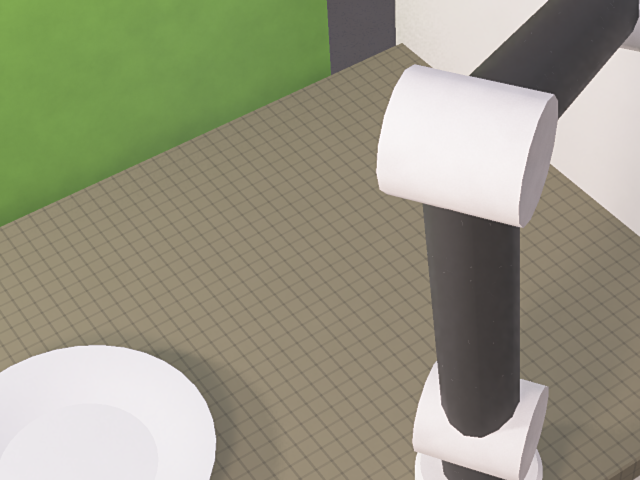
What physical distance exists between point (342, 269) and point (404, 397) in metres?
0.165

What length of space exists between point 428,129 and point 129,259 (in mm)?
627

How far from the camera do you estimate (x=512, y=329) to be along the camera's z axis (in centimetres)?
92.4

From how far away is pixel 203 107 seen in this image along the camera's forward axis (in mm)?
1707

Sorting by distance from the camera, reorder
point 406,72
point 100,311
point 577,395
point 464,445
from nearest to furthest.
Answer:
1. point 406,72
2. point 464,445
3. point 577,395
4. point 100,311

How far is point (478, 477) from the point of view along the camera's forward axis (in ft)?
3.506

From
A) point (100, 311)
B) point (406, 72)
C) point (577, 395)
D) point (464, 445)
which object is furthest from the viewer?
point (100, 311)

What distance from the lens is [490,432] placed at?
1.021 metres

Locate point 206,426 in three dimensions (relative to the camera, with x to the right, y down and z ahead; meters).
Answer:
(-0.096, 0.157, 1.163)

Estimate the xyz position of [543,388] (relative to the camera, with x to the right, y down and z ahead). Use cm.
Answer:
(16.8, 11.2, 104.0)

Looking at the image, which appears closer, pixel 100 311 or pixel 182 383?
pixel 182 383

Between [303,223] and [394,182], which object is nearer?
[394,182]

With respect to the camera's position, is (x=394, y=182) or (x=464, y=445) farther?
(x=464, y=445)

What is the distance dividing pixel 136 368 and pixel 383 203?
31.3cm

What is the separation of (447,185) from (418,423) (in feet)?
1.042

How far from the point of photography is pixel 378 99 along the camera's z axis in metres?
1.490

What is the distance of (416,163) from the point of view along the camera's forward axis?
77.3cm

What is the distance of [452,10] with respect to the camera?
143.7cm

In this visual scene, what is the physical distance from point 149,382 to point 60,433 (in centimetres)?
8.7

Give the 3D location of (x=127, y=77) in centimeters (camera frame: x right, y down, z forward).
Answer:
(-22.4, -18.9, 161.0)

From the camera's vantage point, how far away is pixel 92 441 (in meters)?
1.180

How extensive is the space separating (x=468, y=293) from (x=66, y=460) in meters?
0.454

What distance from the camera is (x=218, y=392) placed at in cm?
121.6
